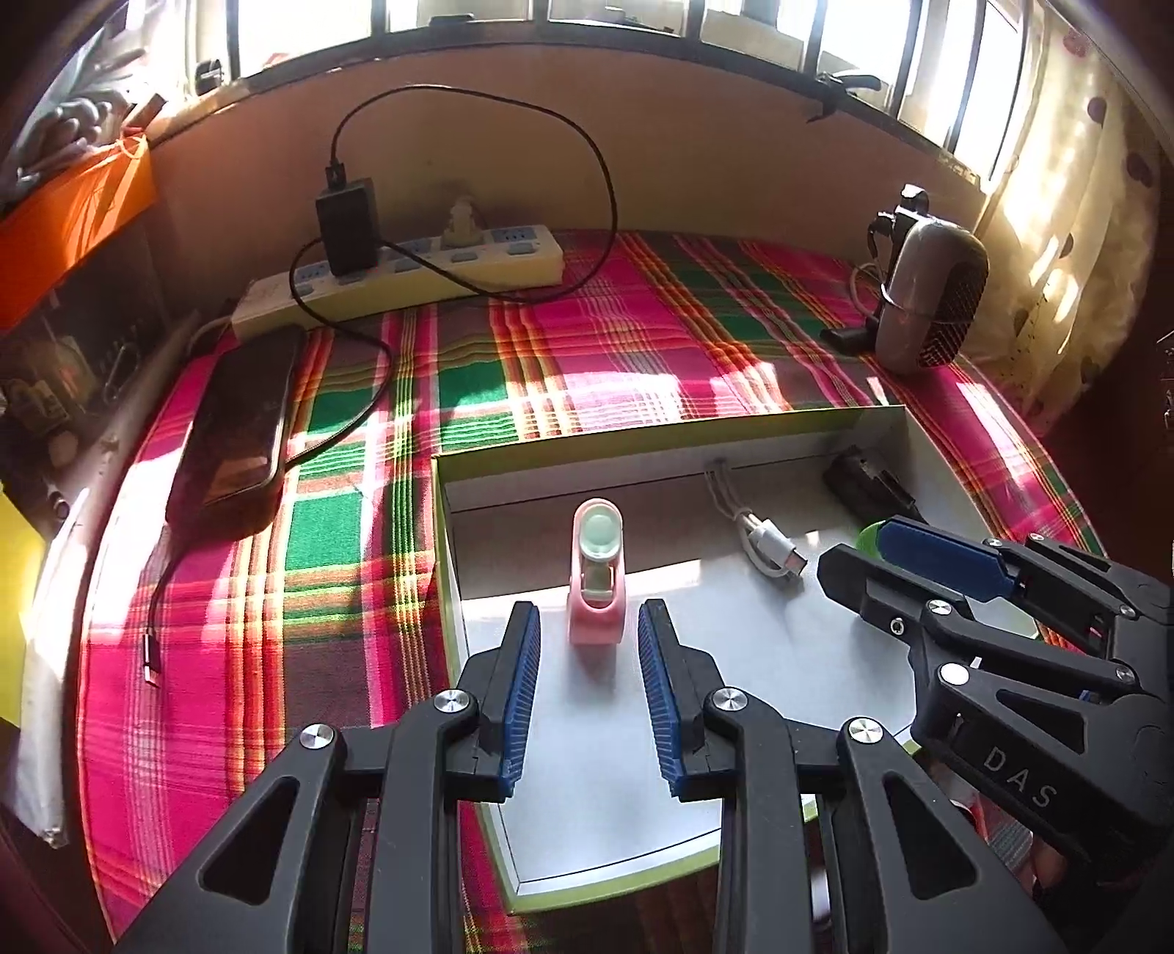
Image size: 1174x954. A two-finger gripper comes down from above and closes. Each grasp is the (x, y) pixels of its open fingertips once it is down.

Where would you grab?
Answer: [[539, 580], [647, 584]]

